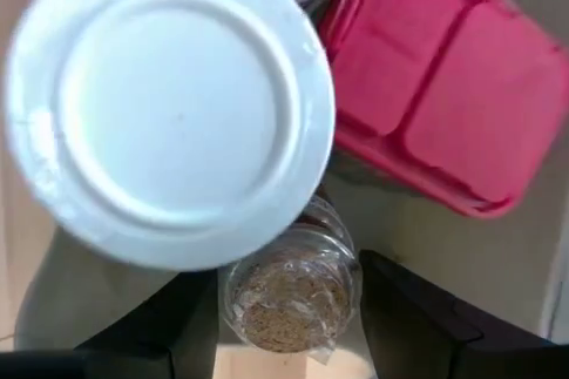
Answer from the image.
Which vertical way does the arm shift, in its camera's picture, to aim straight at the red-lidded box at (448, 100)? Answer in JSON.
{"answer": "up"}

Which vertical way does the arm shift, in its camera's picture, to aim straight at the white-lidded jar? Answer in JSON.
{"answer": "up"}

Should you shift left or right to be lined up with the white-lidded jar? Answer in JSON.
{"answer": "left"}

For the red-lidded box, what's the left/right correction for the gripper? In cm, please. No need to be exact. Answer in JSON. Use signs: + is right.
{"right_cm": 3}

